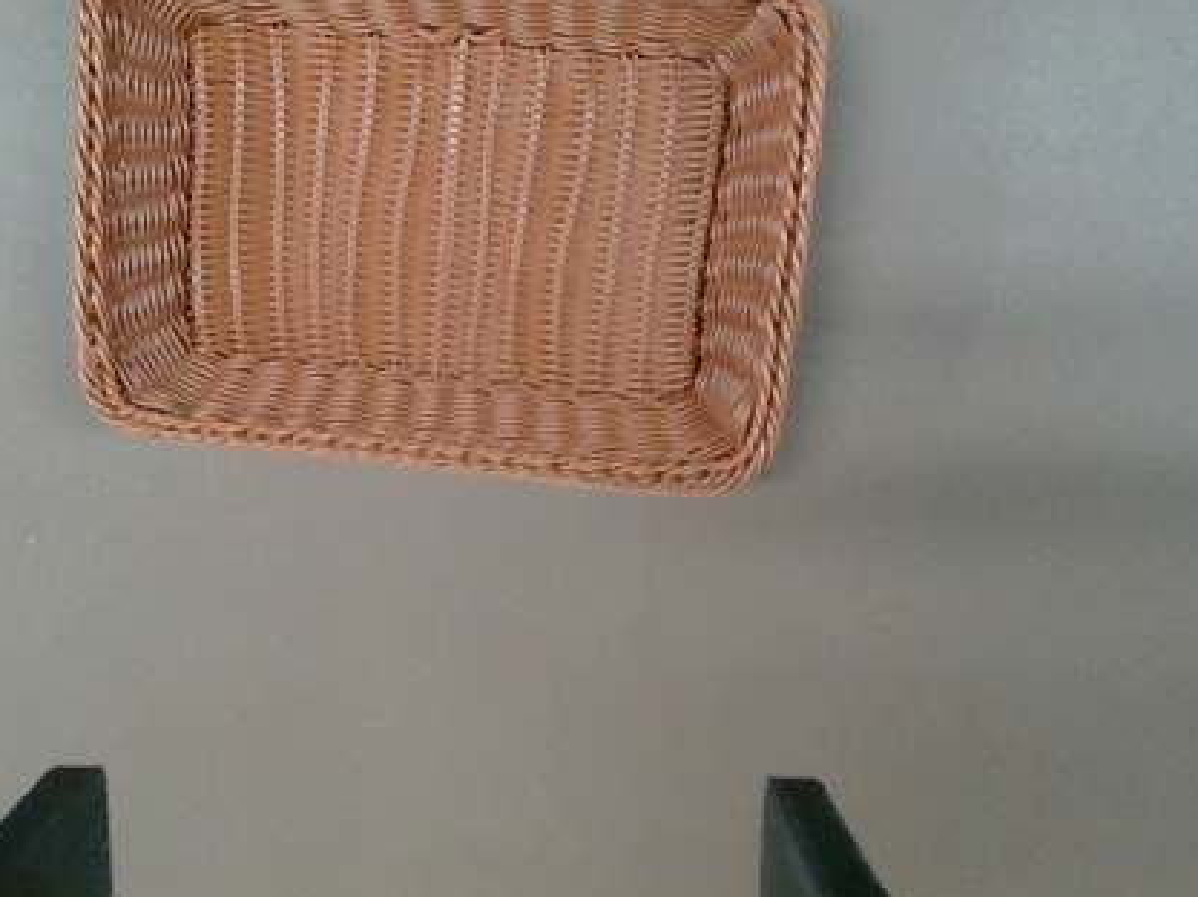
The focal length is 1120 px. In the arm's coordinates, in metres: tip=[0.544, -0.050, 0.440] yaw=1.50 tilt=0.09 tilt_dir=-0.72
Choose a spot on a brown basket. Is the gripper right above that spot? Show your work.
Brown basket: at (452, 202)
Spot straight below the gripper: (535, 406)
Gap right in the picture: about -0.041 m
Gap up in the picture: about 0.104 m
Picture right, in the arm's axes = (cos(yaw), sin(yaw)) = (cos(1.50), sin(1.50)) = (0.071, 0.997)
Picture up, in the arm's axes = (-sin(yaw), cos(yaw)) = (-0.997, 0.071)
Move = gap right * picture right + gap up * picture up = -0.041 * (0.071, 0.997) + 0.104 * (-0.997, 0.071) = (-0.107, -0.033) m
Goal = tip + move = (0.544, -0.050) + (-0.107, -0.033) = (0.437, -0.083) m
Distance to move = sqrt((-0.107)^2 + (-0.033)^2) = 0.112 m
Lined up (within 0.02 m)? 0.112 >= 0.02, so no
